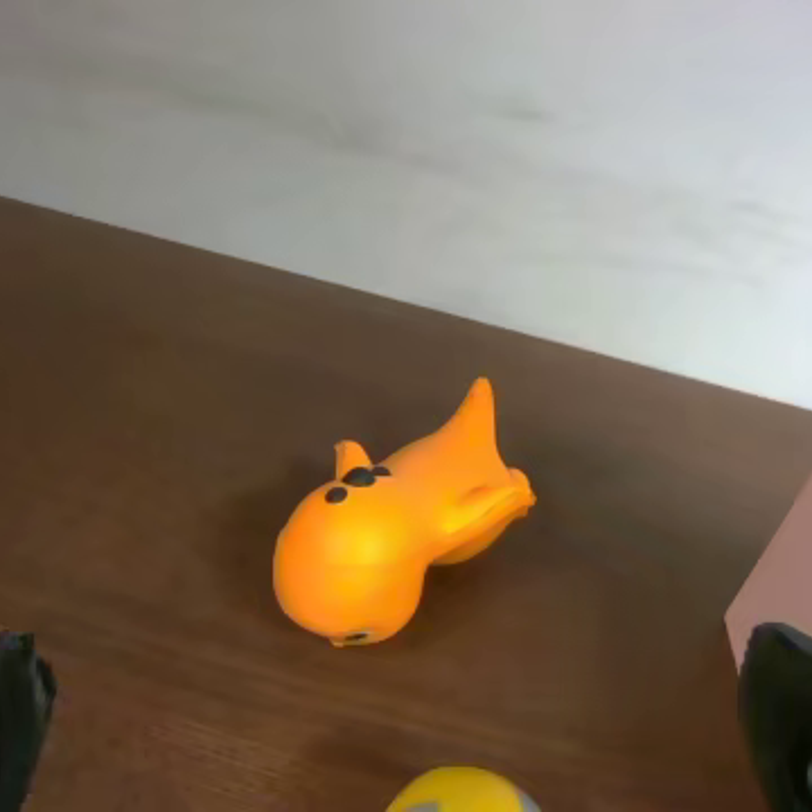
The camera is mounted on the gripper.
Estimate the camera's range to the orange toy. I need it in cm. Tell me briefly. The orange toy sits about 30.0cm away.
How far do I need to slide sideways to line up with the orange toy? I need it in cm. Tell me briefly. 0.6cm to the right, approximately.
